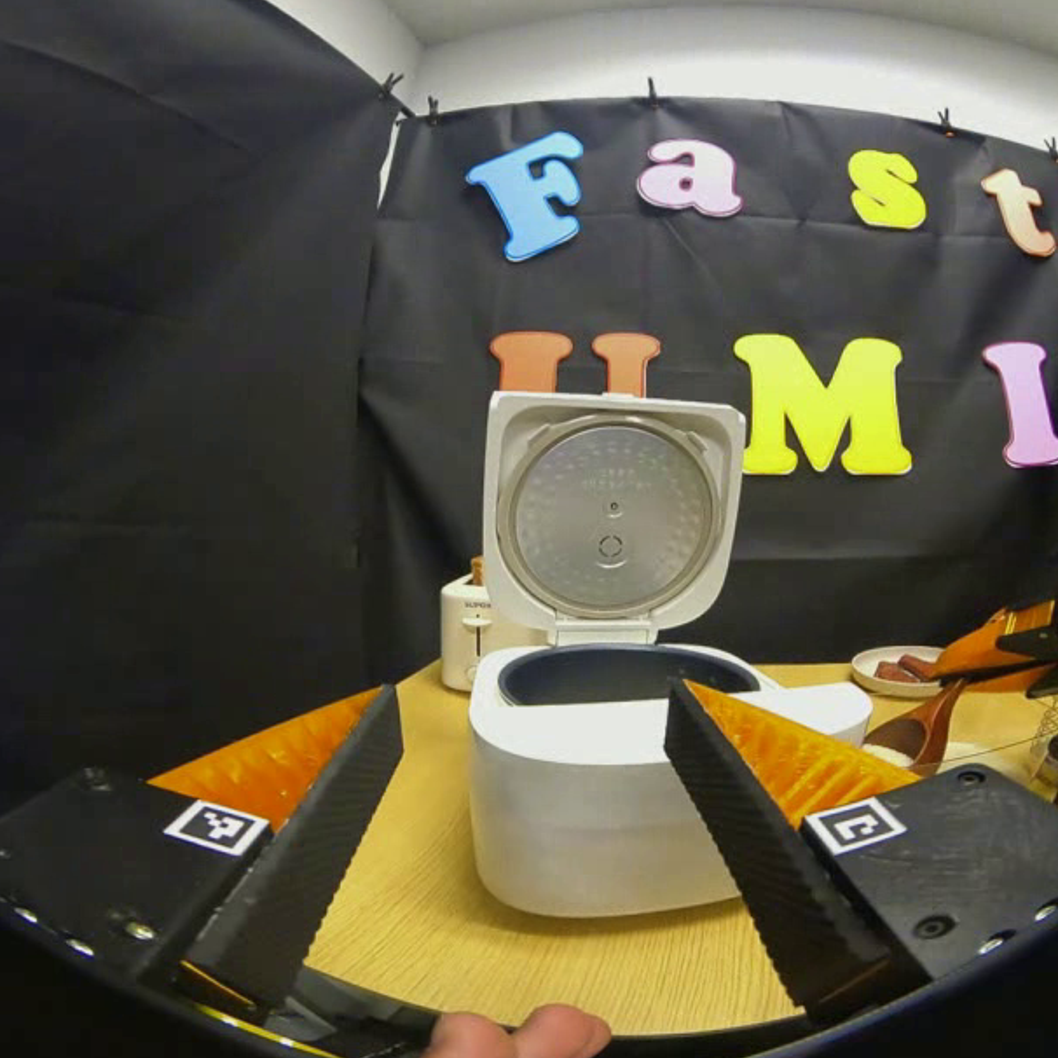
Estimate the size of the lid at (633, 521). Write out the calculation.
Real size ≈ 22.6 cm
Endpoints: (485, 514), (734, 526)
Size in pixels = √((734 − 485)² + (526 − 514)²) = 249 px
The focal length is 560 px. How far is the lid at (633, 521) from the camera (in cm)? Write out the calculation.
Depth = focal length × real size / size in pixels = 560 × 22.6 / 249 = 50.8 cm
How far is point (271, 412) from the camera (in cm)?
83.9
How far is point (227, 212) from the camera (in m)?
0.720
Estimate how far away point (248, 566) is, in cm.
78.5
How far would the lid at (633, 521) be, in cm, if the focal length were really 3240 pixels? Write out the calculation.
Depth = focal length × real size / size in pixels = 3240 × 22.6 / 249 = 294.1 cm
